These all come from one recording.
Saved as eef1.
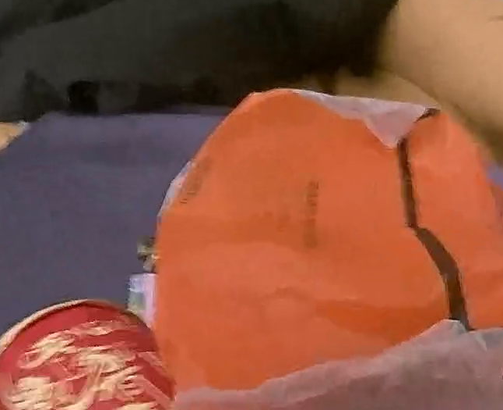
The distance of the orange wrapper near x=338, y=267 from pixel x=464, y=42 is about 422 millimeters.
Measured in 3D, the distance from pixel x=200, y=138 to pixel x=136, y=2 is 179 millimeters.
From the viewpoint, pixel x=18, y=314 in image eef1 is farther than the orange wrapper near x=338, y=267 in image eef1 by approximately 92 millimeters.
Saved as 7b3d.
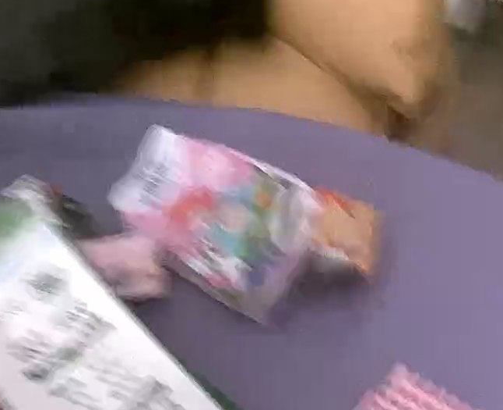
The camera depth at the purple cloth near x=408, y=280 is 240 millimeters.
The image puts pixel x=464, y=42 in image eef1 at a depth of 445 millimeters.
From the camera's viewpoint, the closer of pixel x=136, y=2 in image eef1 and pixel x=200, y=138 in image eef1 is pixel x=200, y=138 in image eef1.
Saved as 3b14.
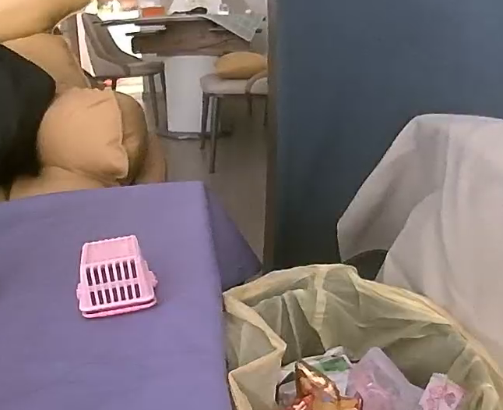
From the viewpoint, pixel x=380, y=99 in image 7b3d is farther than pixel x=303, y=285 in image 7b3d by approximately 202 millimeters.
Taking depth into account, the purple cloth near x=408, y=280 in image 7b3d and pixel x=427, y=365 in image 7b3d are 51 millimeters apart.
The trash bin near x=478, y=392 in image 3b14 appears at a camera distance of 304 millimeters.
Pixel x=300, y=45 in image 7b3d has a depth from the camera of 511 millimeters.
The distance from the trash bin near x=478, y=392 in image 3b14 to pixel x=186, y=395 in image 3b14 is 212 millimeters.
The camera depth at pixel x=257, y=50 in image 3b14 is 2621 millimeters.
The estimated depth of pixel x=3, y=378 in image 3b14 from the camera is 277 millimeters.
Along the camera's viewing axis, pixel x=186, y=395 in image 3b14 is 267 millimeters out.
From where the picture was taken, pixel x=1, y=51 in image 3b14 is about 885 millimeters away.
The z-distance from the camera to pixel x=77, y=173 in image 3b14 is 756 millimeters.
